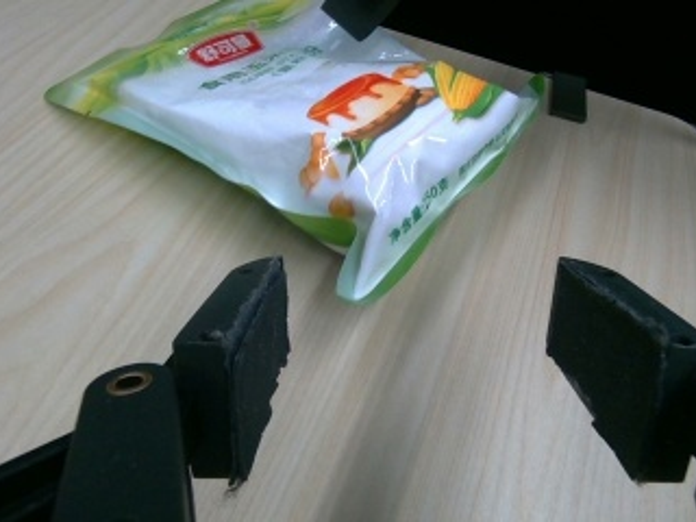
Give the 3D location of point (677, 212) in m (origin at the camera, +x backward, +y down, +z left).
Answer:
(-0.219, -0.024, -0.161)

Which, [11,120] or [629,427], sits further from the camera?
[11,120]

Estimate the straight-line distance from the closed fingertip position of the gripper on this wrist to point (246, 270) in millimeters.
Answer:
41

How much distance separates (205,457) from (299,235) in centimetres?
13.1

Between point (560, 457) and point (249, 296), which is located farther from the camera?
point (560, 457)

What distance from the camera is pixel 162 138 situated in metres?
0.199

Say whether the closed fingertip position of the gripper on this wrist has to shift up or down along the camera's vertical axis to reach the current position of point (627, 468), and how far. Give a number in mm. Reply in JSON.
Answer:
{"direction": "down", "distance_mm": 26}

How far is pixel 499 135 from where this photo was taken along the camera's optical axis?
0.190 meters

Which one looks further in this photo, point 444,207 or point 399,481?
point 444,207

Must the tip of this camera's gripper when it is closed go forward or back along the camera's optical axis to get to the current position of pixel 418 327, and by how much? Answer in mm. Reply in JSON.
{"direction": "forward", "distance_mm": 64}

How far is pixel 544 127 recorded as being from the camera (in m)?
0.251

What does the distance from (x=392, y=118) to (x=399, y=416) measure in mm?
105

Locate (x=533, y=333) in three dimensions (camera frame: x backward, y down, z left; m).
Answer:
(-0.177, 0.028, -0.071)

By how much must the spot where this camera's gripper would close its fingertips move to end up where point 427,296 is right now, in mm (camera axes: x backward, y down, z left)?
(-71, 7, -14)

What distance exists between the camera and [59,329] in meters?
0.169

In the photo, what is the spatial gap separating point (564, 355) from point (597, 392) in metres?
0.012

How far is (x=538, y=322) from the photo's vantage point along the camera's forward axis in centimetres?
17.9

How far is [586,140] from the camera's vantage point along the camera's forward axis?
247 mm

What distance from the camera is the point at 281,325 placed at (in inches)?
3.82

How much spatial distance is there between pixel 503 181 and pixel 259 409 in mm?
180

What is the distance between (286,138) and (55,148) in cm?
11.9

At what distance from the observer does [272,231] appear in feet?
0.653

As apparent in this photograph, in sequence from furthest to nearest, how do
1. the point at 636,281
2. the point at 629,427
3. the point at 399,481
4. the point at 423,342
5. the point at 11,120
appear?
the point at 11,120
the point at 636,281
the point at 423,342
the point at 399,481
the point at 629,427

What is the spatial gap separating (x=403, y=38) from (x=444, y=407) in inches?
9.28

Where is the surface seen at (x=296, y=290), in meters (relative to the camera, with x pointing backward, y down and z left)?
(-0.183, 0.011, 0.019)

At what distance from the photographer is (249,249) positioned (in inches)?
7.61

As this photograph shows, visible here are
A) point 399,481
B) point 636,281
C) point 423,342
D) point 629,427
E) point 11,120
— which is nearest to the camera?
point 629,427
